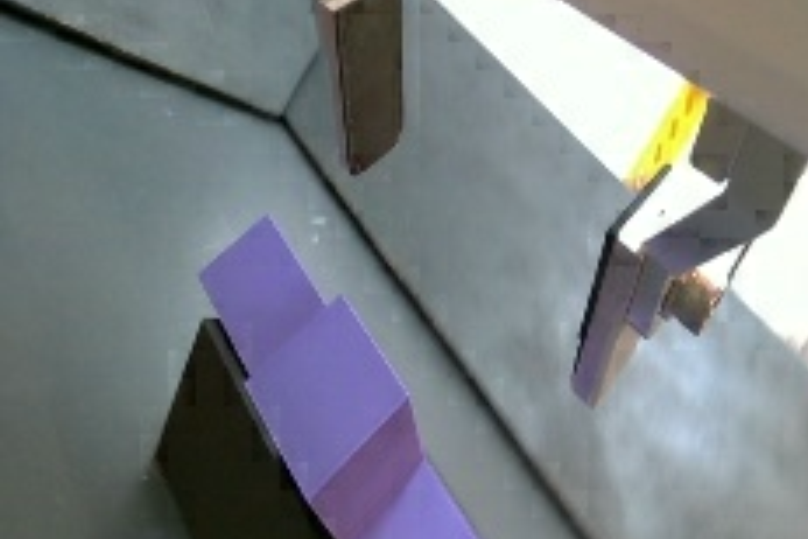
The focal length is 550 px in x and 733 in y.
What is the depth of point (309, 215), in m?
0.420
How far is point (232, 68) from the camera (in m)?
0.454
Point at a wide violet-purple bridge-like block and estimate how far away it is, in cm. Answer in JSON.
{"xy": [344, 425], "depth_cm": 13.0}
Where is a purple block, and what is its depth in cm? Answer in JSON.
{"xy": [264, 295], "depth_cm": 18.5}
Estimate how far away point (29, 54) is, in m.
0.322
